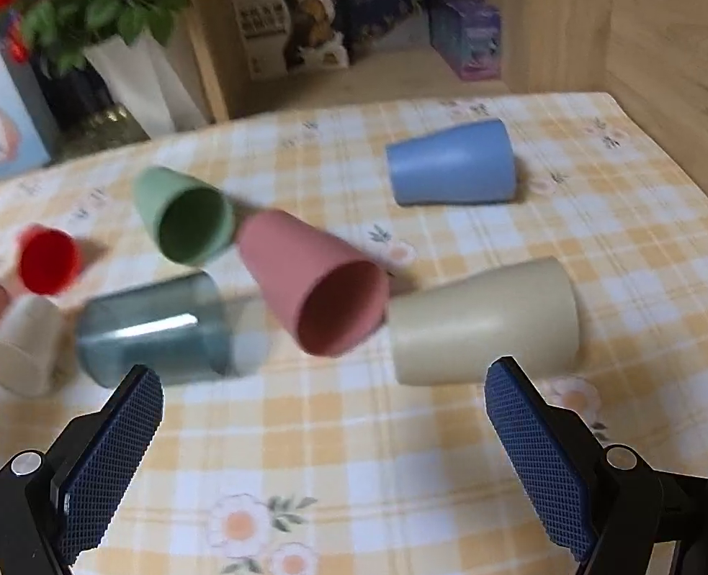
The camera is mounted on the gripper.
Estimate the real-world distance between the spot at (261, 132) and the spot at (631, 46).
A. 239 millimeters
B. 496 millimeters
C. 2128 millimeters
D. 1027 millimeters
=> B.
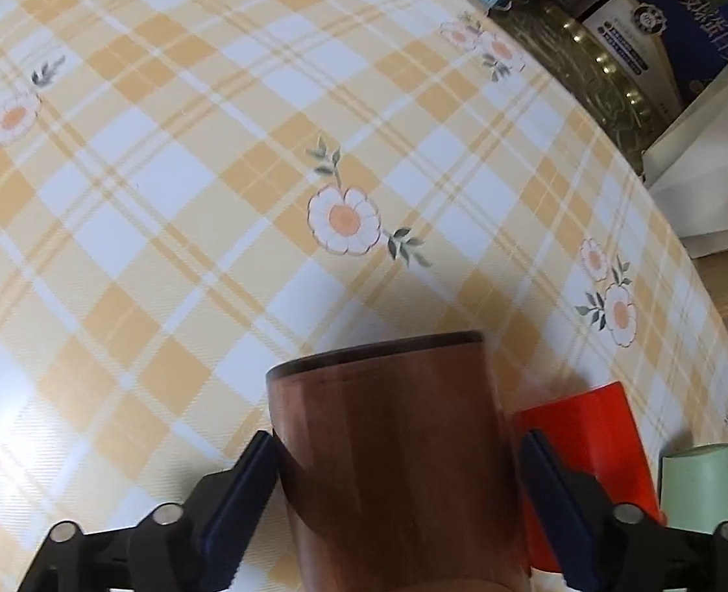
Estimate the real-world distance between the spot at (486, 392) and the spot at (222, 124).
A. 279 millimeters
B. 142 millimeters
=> B.
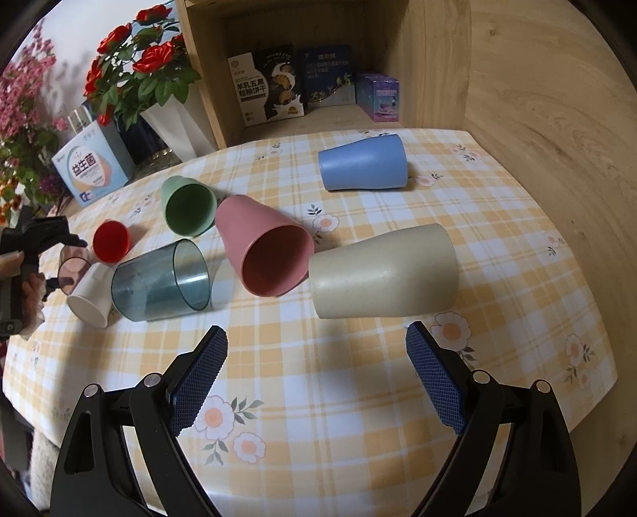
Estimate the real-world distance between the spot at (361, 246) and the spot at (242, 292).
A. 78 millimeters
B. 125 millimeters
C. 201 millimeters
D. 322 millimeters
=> B.
